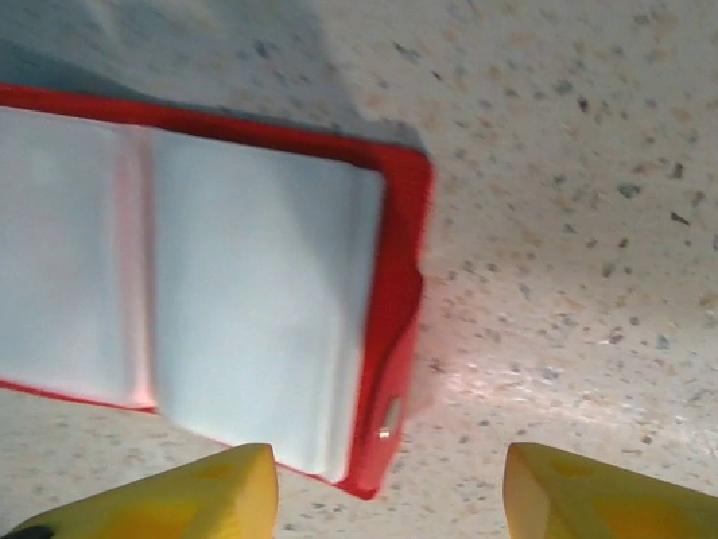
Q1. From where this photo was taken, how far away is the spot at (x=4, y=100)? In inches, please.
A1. Around 6.5 in

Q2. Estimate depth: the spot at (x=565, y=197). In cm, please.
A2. Around 11.8 cm

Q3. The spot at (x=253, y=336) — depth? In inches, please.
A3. Around 6.1 in

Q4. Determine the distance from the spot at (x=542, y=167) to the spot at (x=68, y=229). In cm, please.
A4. Around 14.5 cm

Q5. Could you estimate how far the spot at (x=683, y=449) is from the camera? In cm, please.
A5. Around 12.1 cm

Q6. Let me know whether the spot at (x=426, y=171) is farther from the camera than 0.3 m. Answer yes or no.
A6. No

